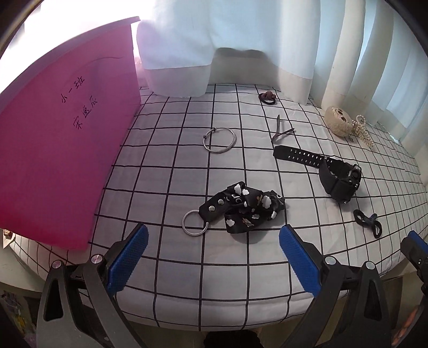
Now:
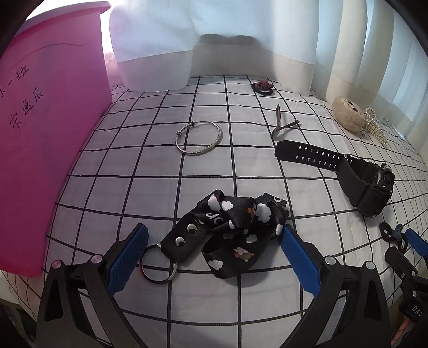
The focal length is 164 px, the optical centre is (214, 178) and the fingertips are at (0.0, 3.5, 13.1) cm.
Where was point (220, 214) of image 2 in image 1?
[240, 197]
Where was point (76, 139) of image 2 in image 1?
[118, 137]
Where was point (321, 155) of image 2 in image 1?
[307, 156]
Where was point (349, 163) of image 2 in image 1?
[328, 163]
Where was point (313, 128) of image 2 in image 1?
[305, 134]
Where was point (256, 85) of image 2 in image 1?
[262, 96]
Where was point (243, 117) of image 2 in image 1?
[251, 124]
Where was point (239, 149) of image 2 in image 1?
[248, 150]
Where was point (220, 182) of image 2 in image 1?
[235, 172]
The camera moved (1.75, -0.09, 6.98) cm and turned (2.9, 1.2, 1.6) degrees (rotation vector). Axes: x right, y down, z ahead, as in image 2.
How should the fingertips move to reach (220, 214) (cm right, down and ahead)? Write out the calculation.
In image 1: (240, 197)
Lens distortion: too large to triangulate
Depth by eye: about 11.1 cm
Right of the camera = (x - centre x) * depth / focal length = (220 - 214) * 11.1 / 164 = 0.4 cm
Down from the camera = (y - centre y) * depth / focal length = (214 - 178) * 11.1 / 164 = 2.4 cm
From the fingertips = (right, down, depth) - fingertips = (0.4, 2.4, 11.1) - (0.0, 3.5, 13.1) = (0.4, -1.1, -2.0) cm
Between the fingers? maybe
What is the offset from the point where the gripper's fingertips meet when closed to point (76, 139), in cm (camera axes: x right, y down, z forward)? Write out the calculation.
In image 1: (118, 137)
Lens distortion: too large to triangulate
Depth by eye: about 14.6 cm
Right of the camera: about -17.2 cm
Down from the camera: about -4.8 cm
From the fingertips = (right, down, depth) - fingertips = (-17.2, -4.8, 14.6) - (0.0, 3.5, 13.1) = (-17.2, -8.3, 1.5) cm
Between the fingers? no
